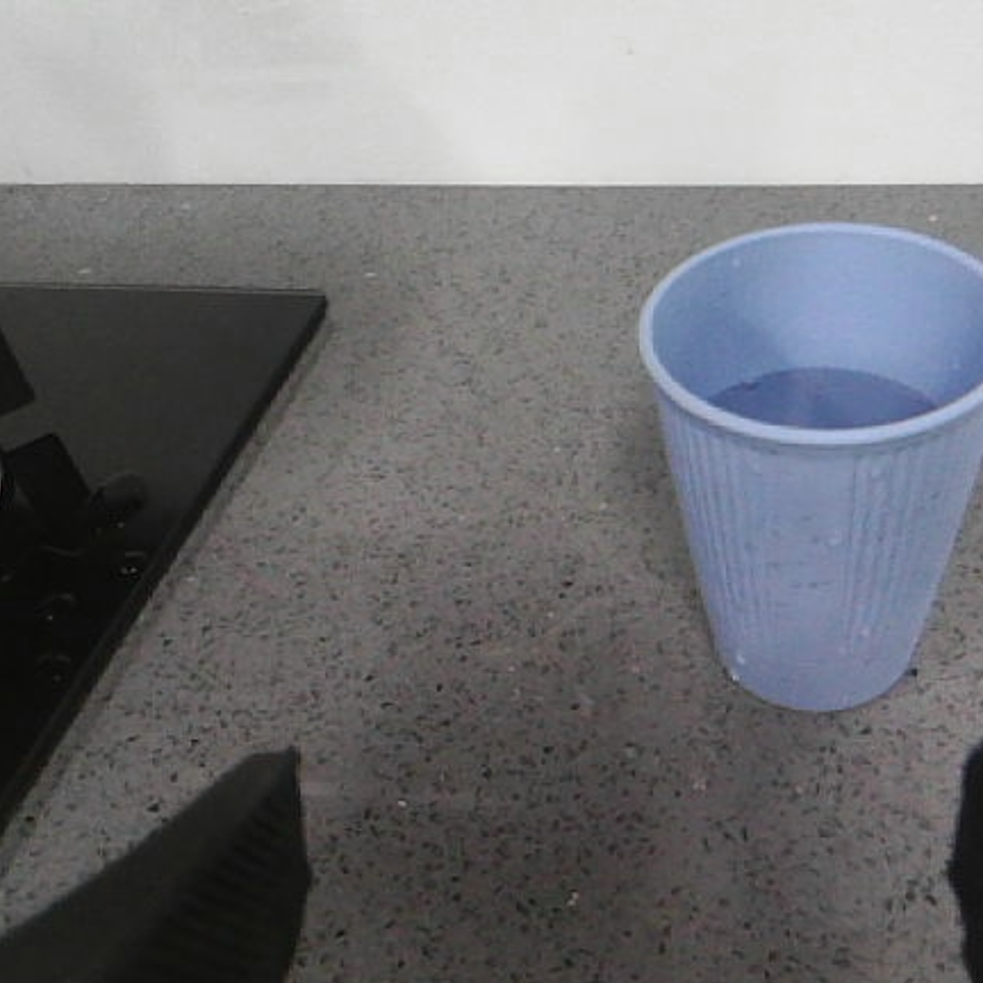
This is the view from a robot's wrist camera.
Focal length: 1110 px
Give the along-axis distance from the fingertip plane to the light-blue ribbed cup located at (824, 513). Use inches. roughly 4.6 inches
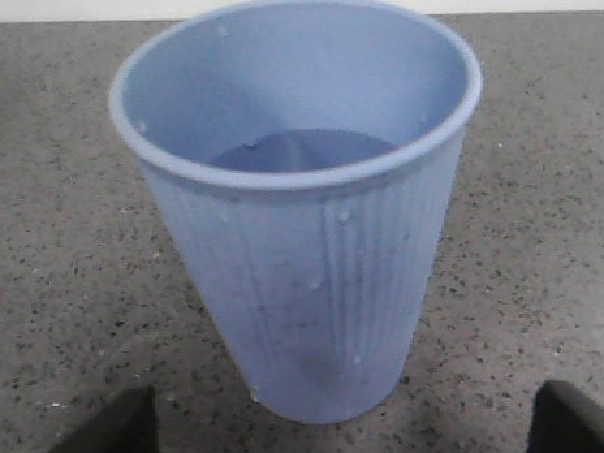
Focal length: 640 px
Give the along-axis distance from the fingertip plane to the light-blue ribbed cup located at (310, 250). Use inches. roughly 0.9 inches
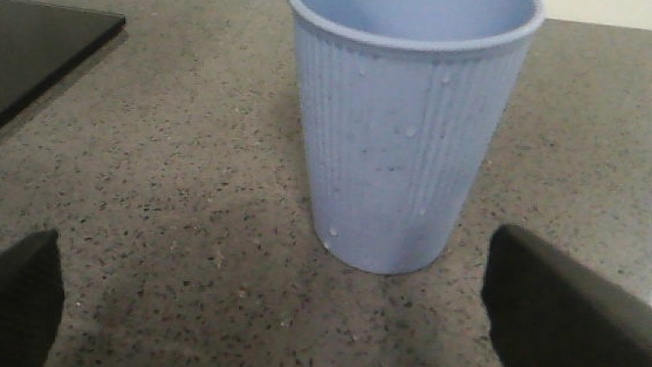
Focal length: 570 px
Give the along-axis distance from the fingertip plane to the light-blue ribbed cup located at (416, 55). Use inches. roughly 1.9 inches
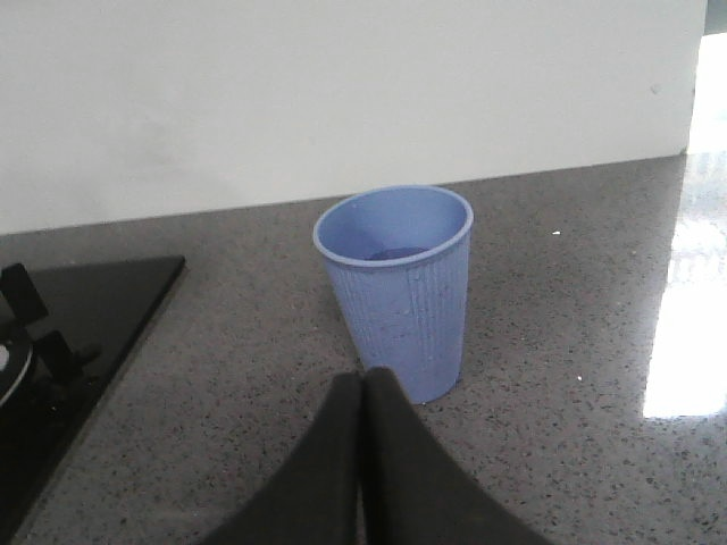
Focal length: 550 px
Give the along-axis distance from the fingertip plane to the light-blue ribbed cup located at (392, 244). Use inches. roughly 8.4 inches
